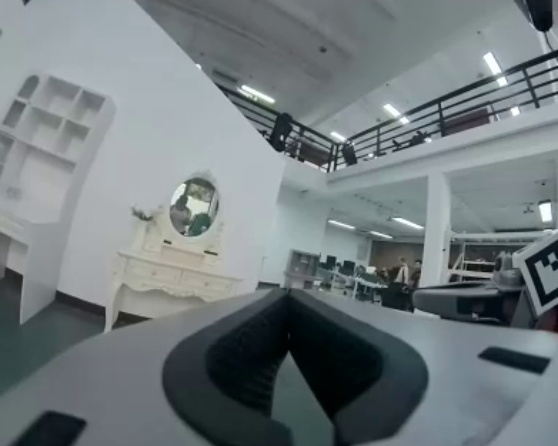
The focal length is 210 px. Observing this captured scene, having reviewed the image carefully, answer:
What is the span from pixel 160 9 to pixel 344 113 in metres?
6.90

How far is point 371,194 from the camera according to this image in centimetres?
466.4

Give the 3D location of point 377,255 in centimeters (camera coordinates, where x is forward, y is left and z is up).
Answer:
(773.9, -367.2, -131.1)

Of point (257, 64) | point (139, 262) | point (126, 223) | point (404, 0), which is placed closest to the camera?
point (139, 262)

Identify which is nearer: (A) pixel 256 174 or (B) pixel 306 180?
(A) pixel 256 174

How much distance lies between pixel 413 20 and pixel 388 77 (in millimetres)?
1520

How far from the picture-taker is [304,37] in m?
4.41

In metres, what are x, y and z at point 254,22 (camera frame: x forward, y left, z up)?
(4.158, 0.704, 5.205)

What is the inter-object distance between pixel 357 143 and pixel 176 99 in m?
4.08

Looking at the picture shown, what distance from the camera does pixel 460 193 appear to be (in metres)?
3.39

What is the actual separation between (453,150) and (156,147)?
3572mm

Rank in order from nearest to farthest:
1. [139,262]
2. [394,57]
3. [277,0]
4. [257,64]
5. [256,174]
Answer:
1. [139,262]
2. [256,174]
3. [277,0]
4. [394,57]
5. [257,64]

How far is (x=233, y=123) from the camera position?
219.9 cm

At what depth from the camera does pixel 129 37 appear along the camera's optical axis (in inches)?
62.51

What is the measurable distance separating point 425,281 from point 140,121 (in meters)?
3.68

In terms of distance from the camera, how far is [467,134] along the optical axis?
203.2 cm

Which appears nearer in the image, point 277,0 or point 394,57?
point 277,0

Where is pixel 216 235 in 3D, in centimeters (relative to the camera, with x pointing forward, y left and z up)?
(211.9, 62.0, -13.5)

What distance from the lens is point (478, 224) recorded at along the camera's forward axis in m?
4.80

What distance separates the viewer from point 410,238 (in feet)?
22.61

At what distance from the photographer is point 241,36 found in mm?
4632

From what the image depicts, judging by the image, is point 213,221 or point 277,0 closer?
point 213,221

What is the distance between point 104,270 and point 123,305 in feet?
1.22
